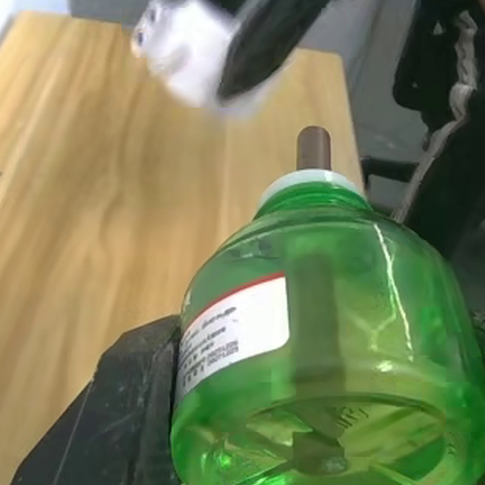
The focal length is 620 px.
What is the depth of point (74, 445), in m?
0.065
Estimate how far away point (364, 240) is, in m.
0.081
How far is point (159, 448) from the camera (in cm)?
7.2
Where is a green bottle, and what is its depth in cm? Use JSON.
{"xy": [336, 406], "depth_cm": 7.0}
